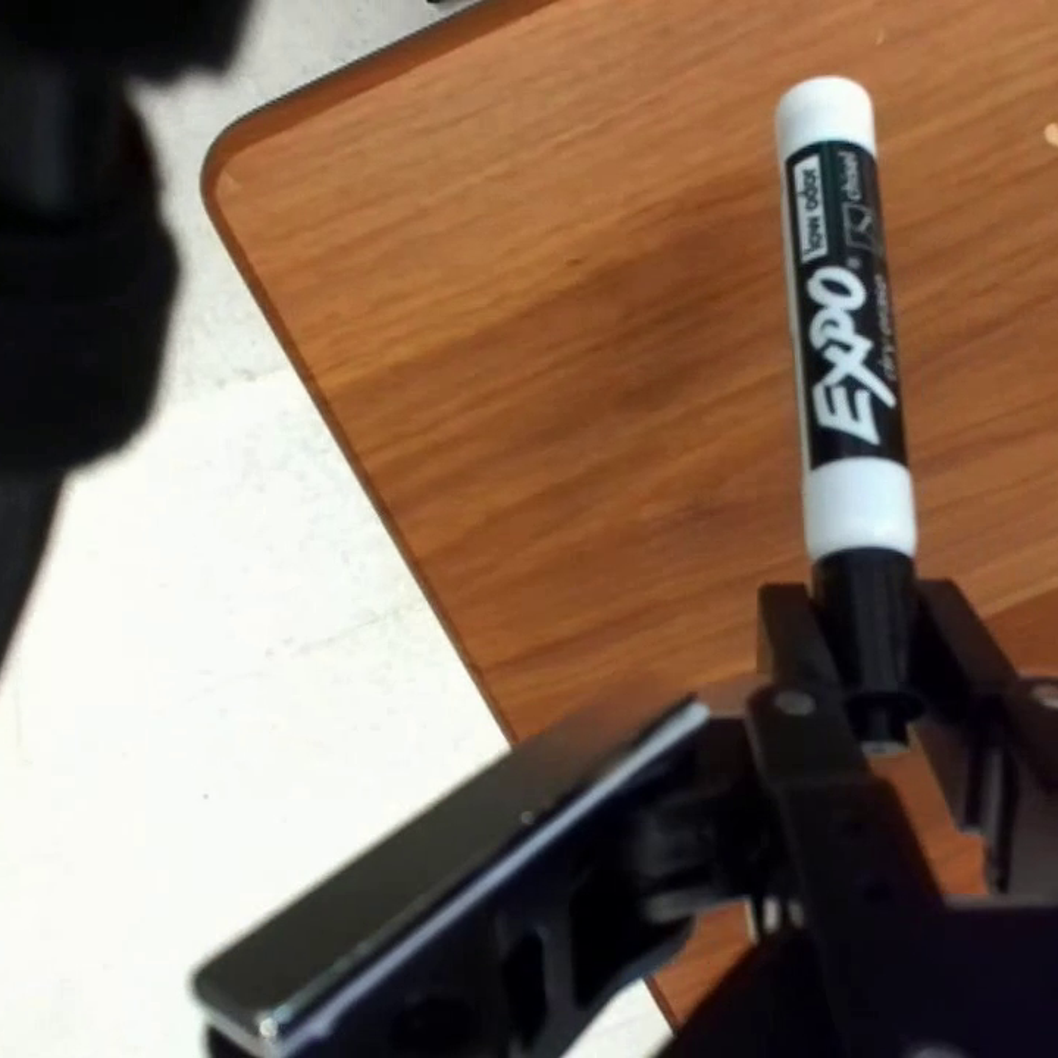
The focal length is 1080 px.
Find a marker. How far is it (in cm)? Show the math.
Position in the image: (858, 487)
Edges: (797, 388), (898, 380)
Apparent size = sqrt((898 - 797)^2 + (388 - 380)^2) = 101 px
Actual size: about 1.6 cm
Distance from the camera = focal length * actual size / apparent size = 1080 * 1.6 / 101 = 17.1 cm
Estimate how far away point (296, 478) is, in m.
1.036
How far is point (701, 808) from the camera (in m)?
0.119
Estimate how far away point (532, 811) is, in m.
0.106
